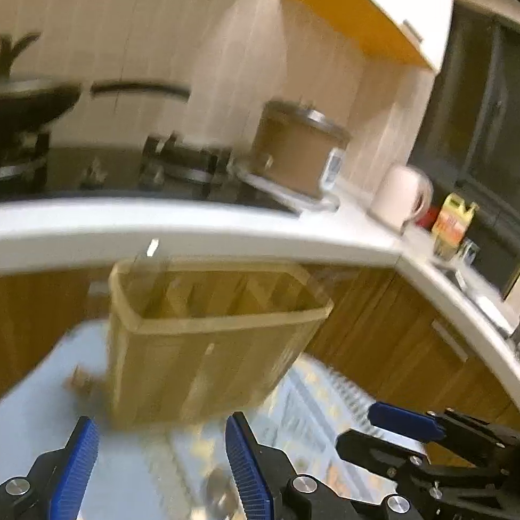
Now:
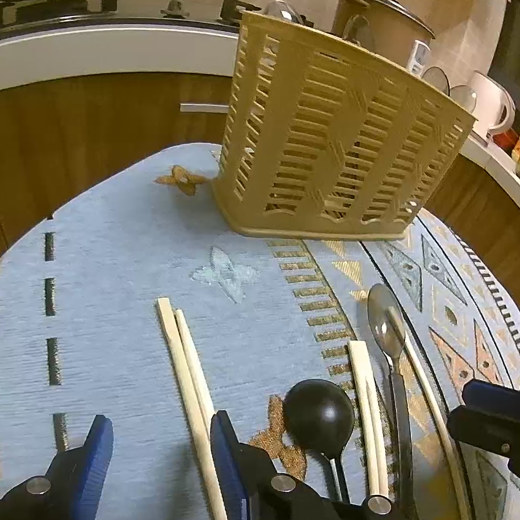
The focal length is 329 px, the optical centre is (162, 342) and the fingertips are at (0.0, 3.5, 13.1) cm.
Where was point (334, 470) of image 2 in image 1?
out of view
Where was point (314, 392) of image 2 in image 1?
out of view
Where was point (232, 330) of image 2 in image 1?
[107, 508]
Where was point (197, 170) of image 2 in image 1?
[93, 372]
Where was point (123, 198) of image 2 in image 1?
[38, 405]
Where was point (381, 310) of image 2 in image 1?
[222, 483]
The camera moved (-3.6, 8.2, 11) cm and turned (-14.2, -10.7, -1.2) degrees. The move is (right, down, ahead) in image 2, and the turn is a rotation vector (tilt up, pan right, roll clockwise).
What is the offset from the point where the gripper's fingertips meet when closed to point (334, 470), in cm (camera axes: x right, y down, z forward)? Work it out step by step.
Match in image 1: out of view, so can't triangulate
Estimated depth ~ 13.8 cm
Right of the camera ~ 8.6 cm
Down from the camera ~ 6.4 cm
Offset = (right, down, depth) - fingertips = (8.6, 6.4, 13.8) - (0.0, 3.5, 13.1) = (8.6, 2.9, 0.7) cm
Between the fingers? no
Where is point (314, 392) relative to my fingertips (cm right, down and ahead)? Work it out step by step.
Match in image 1: out of view, so can't triangulate
Estimated depth ~ 15.2 cm
Right of the camera ~ 7.6 cm
Down from the camera ~ 2.6 cm
Offset = (right, down, depth) - fingertips = (7.6, 2.6, 15.2) - (0.0, 3.5, 13.1) = (7.6, -0.9, 2.1) cm
Between the fingers? no
